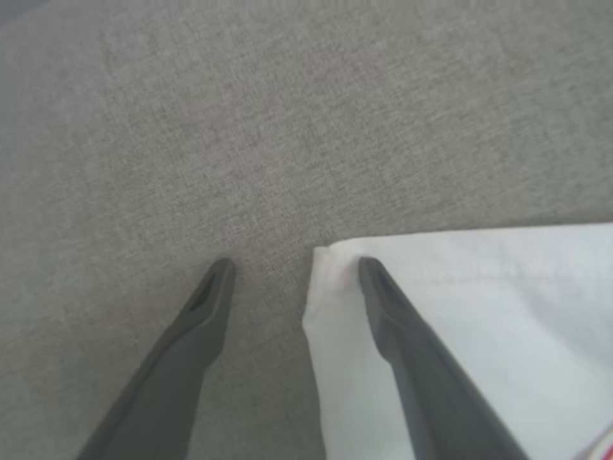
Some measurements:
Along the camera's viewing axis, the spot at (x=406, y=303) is 8.1 cm out.
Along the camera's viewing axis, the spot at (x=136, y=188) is 10.1 cm out.
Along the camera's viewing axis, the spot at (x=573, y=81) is 10.6 cm out.
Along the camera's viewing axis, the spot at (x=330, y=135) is 10.4 cm out.
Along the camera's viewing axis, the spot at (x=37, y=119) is 10.2 cm out.
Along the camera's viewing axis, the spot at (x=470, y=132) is 10.4 cm out.
